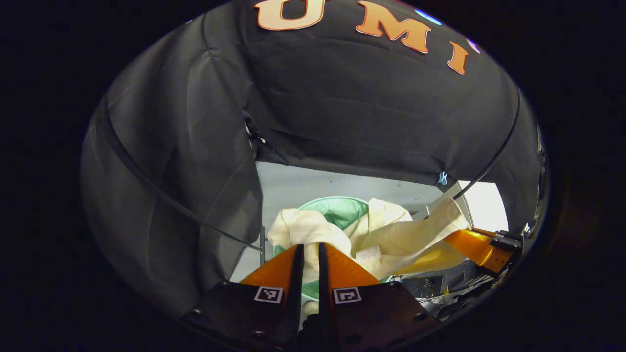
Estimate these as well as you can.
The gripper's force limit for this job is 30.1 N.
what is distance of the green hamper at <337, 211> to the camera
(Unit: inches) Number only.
23.8
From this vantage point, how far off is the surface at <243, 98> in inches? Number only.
29.1
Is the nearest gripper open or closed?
The gripper looks nearly closed, with only a narrow gap between its fingers.
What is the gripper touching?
It appears to be touching the cream-coloured cloth.
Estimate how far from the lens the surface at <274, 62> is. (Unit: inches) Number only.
21.7
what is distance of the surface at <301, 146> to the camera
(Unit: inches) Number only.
44.3
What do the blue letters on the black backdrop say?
The letters are orange and read "UMI".
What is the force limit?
The gripper's force limit is 30.1 N.
